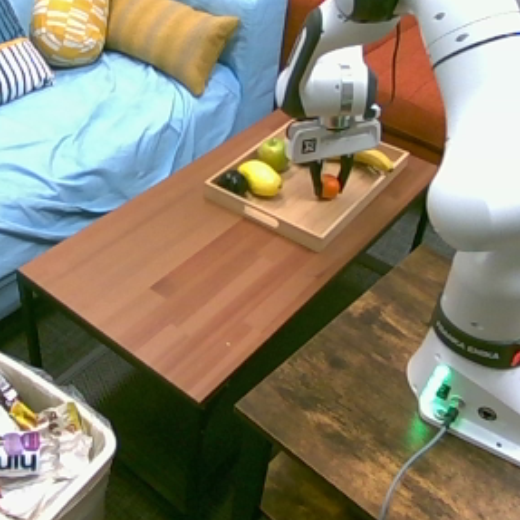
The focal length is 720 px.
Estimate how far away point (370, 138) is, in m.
1.469
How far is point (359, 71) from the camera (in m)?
1.283
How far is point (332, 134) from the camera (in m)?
1.445
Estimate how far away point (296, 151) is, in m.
1.438
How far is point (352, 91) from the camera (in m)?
1.276
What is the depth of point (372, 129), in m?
1.460
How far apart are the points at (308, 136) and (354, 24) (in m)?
0.358
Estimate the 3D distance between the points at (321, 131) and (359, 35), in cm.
33.6
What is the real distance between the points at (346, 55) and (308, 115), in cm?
13.2
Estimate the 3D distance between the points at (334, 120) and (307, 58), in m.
0.241
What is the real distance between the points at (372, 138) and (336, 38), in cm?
38.9
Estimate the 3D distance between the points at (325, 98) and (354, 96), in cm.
5.2
